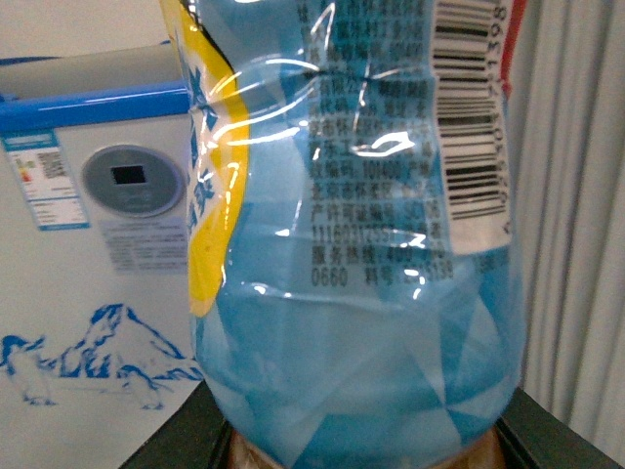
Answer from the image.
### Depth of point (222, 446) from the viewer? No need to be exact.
approximately 0.07 m

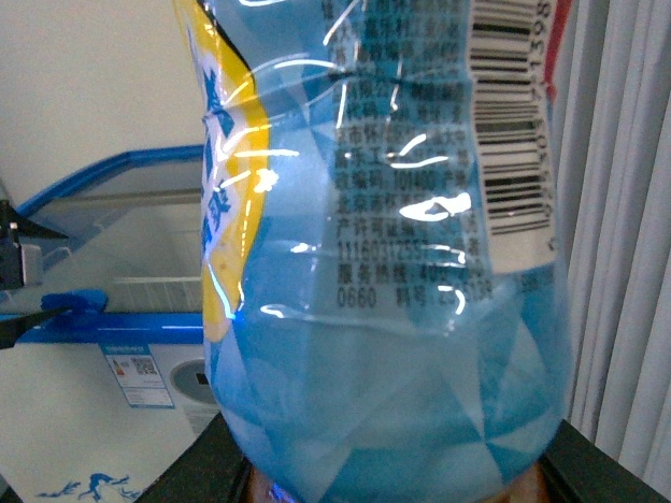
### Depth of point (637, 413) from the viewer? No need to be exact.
approximately 0.45 m

